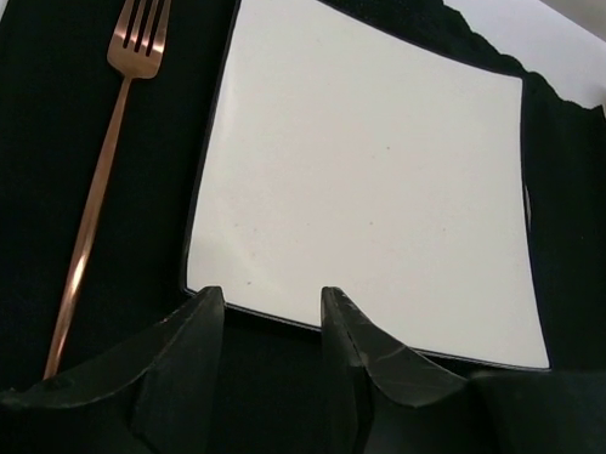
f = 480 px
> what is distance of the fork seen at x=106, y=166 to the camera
21.5 centimetres.
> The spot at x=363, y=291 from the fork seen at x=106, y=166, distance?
13.7 centimetres.
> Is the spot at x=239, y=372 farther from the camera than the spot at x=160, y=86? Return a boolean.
False
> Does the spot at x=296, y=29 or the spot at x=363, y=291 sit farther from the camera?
The spot at x=296, y=29.
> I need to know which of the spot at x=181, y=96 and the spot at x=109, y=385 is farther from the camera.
The spot at x=181, y=96.
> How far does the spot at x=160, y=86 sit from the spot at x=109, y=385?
20.4 centimetres.
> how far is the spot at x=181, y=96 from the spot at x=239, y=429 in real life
16.7 centimetres.
